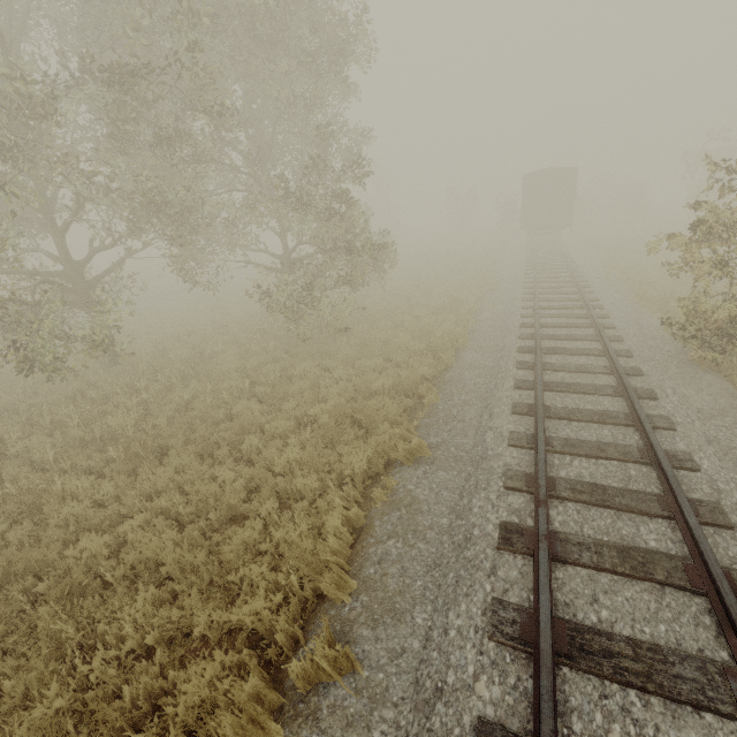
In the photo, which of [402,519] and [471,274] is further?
[471,274]

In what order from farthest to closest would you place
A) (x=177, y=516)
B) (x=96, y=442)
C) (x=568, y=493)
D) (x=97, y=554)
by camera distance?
(x=96, y=442) > (x=177, y=516) > (x=97, y=554) > (x=568, y=493)

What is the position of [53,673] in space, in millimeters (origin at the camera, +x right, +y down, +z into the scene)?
(-3606, 3487, 4219)

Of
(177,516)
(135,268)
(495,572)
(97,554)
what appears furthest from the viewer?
(135,268)

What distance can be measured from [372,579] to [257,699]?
1530 mm

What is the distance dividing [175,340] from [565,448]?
14670mm

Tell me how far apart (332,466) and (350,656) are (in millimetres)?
3545

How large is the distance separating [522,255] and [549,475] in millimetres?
21844

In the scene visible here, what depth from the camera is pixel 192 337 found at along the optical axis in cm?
1479

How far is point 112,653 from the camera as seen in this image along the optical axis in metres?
3.98

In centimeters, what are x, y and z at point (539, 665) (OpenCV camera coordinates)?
(141, 245, 305)

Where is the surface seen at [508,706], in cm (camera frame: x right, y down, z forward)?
(114, 275, 300)

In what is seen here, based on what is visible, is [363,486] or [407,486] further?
[363,486]

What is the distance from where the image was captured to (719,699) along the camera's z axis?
2.86 meters

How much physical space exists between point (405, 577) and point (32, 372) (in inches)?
389

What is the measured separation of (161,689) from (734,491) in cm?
718

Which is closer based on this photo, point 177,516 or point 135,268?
point 177,516

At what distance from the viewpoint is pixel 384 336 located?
43.4 ft

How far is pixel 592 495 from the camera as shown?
4852mm

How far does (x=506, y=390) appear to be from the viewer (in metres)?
7.76

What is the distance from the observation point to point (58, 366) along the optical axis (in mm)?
9414
